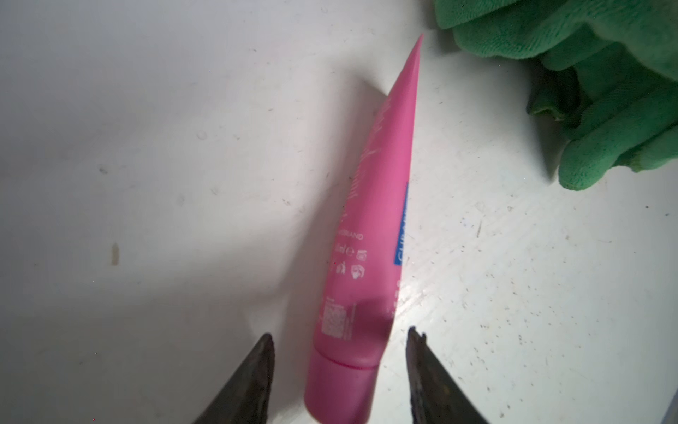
Is the camera more than 6 centimeters away from the spot at (136, 367)?
(A) No (B) Yes
(B) Yes
Looking at this photo, what's the depth of the spot at (80, 102)?
(A) 2.1 centimeters (B) 3.5 centimeters (C) 9.5 centimeters (D) 5.7 centimeters
(C) 9.5 centimeters
Need the closer of the spot at (244, 157) and the spot at (590, 295) to the camera.
(A) the spot at (244, 157) (B) the spot at (590, 295)
(A) the spot at (244, 157)
